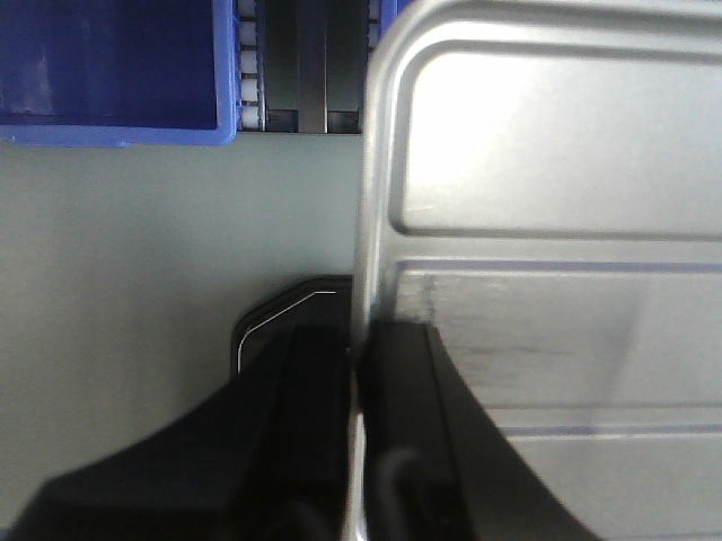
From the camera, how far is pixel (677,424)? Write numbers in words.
One hundred forty-seven millimetres
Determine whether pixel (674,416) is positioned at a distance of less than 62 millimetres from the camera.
Nope
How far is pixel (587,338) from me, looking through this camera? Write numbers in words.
One hundred thirty-five millimetres
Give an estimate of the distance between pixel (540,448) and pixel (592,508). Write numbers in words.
Twenty-eight millimetres
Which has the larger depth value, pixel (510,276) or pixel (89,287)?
Pixel (89,287)
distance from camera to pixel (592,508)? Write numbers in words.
One hundred fifty-four millimetres
